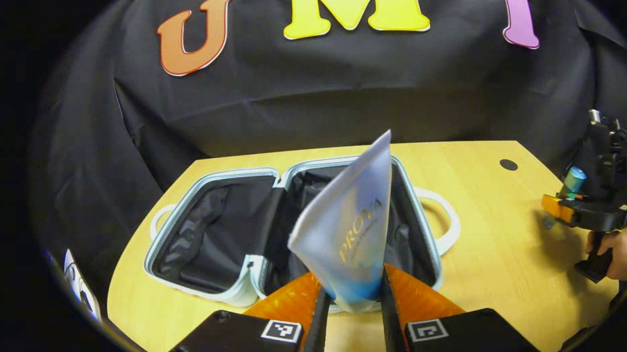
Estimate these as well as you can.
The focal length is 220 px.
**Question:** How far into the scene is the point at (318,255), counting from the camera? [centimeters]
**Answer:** 7.1 centimeters

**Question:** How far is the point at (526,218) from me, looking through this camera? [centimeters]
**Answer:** 25.4 centimeters

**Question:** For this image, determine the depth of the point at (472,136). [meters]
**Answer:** 0.494 meters

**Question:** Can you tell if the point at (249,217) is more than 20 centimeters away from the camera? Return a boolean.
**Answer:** true

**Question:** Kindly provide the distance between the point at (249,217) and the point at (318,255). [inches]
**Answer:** 12.7 inches

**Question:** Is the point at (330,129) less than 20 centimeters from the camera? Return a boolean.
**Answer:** false

